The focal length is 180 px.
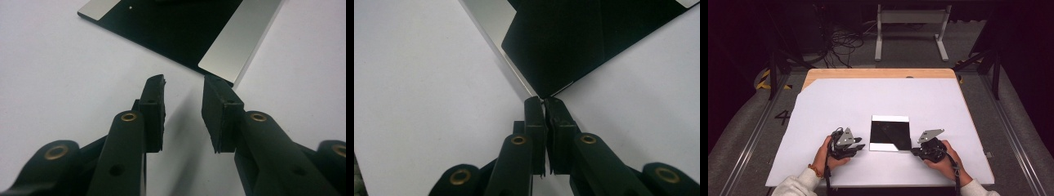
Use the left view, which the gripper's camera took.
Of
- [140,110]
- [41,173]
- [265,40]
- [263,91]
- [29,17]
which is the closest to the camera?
[41,173]

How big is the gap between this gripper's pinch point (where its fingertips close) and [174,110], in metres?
0.019

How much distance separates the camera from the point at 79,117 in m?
0.124

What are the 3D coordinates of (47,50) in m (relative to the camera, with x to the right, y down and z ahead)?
(-0.111, -0.042, 0.155)

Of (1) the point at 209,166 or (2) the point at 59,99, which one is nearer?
(1) the point at 209,166

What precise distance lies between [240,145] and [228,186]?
0.039 metres

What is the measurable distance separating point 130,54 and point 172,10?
2.40 inches

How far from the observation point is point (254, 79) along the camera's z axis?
129 millimetres

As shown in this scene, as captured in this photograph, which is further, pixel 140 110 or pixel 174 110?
pixel 174 110

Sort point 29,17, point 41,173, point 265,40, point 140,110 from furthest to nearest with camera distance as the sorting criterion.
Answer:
point 29,17 → point 265,40 → point 140,110 → point 41,173

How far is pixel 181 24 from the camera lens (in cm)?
15.8

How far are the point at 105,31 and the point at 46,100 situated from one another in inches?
3.03

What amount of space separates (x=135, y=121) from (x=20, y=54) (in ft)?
0.506

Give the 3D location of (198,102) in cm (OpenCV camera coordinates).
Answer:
(1.7, 0.3, 12.3)

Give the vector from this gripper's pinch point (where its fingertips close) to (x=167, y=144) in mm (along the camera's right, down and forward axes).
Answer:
(-9, 34, 4)

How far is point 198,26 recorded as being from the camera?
156mm

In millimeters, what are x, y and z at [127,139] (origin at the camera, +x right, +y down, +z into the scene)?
(-16, 14, 62)

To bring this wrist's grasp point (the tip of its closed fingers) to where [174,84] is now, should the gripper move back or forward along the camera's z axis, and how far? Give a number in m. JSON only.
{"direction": "forward", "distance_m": 0.023}

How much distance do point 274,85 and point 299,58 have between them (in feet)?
0.112

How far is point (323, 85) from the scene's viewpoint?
0.123m

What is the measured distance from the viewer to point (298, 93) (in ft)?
0.398

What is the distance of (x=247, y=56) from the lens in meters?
0.138

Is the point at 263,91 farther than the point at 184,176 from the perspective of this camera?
Yes

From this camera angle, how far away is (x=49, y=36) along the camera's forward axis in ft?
0.537

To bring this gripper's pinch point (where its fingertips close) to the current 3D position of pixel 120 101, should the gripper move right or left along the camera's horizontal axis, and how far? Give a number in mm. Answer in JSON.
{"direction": "left", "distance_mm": 43}

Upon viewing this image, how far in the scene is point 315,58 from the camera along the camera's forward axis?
13.4 cm

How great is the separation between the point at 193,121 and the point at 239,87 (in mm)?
42
